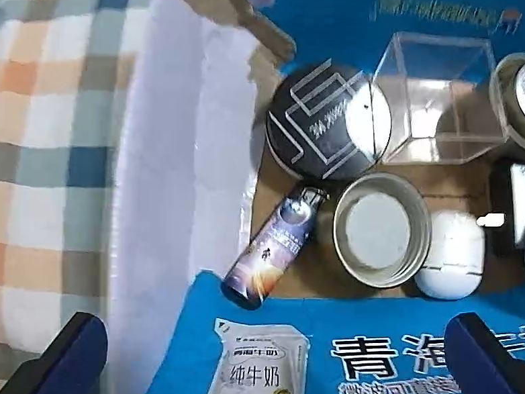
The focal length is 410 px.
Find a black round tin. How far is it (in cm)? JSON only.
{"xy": [325, 121], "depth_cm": 24.5}
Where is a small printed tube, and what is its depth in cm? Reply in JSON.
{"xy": [274, 242], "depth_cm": 24.8}
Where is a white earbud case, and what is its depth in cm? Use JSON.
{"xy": [452, 256], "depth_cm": 23.9}
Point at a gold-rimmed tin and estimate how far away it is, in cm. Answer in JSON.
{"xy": [378, 229], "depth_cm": 23.7}
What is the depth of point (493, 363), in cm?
8.7
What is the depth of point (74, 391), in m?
0.092
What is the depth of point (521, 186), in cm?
23.8
